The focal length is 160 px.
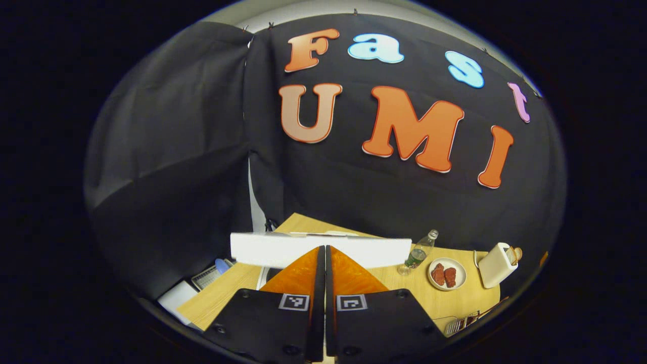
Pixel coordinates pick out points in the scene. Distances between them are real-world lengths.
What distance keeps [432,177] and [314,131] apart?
566mm

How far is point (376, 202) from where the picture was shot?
2.251ft

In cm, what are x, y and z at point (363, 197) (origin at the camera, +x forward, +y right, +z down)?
(71.4, 18.1, 6.6)

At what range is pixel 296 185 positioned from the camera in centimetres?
91.0

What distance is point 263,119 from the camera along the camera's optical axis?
0.832 meters

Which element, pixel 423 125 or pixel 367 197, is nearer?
pixel 423 125

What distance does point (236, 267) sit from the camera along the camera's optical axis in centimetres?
45.5

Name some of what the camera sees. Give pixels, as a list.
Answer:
- raised white lid (384,253)

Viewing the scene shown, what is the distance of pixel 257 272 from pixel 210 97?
887mm

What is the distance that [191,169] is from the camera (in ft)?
1.752

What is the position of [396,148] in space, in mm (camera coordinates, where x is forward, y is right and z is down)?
(562, 280, -158)

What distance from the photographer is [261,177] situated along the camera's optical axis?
1.048 metres

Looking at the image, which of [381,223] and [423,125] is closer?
[423,125]

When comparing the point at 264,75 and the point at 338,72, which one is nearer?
the point at 338,72

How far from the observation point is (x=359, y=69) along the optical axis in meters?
0.494

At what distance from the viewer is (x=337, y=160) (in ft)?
2.329

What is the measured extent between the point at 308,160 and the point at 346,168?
20.8 cm

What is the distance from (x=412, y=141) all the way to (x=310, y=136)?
1.505 feet
